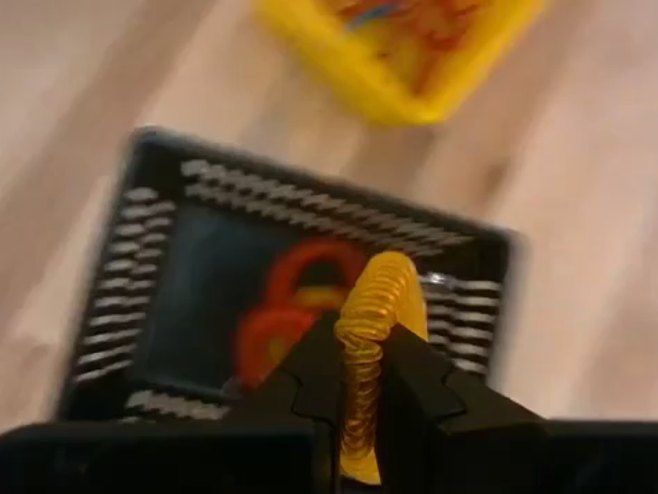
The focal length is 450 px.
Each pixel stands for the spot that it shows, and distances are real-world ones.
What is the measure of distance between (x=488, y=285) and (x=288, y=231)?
0.306 feet

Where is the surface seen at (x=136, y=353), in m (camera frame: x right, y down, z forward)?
(-0.085, 0.047, 0.193)

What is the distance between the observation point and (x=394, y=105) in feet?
0.58

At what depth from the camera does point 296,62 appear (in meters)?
0.23

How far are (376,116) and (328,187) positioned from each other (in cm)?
6.5

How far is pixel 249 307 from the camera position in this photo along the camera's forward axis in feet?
0.69

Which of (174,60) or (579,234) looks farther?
(579,234)

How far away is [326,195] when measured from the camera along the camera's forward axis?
170mm

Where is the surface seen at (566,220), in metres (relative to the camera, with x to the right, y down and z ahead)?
(0.132, -0.015, 0.252)

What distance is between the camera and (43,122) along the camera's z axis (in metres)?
0.20

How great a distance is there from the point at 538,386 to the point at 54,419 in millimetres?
227

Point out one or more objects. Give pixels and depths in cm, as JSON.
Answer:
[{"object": "yellow coil", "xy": [373, 331], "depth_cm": 9.0}, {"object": "black basket", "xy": [138, 262], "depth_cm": 18.1}]

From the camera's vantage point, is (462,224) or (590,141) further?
(590,141)

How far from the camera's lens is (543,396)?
243mm

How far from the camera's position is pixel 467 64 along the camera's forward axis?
19.6cm

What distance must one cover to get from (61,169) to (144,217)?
6.4cm

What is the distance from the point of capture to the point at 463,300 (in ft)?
0.64

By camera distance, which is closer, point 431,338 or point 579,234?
point 431,338
